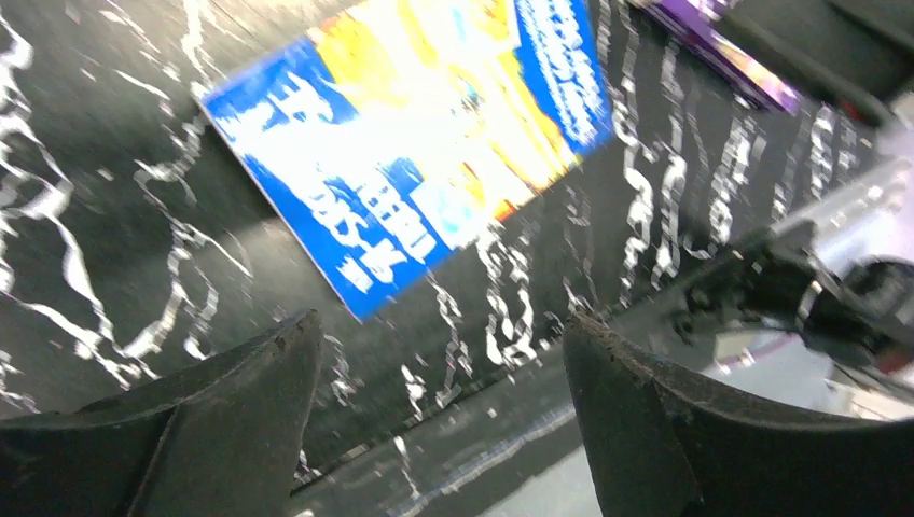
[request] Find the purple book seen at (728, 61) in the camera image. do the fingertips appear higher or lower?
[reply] lower
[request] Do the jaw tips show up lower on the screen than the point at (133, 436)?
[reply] no
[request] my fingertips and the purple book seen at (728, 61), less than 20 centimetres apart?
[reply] no
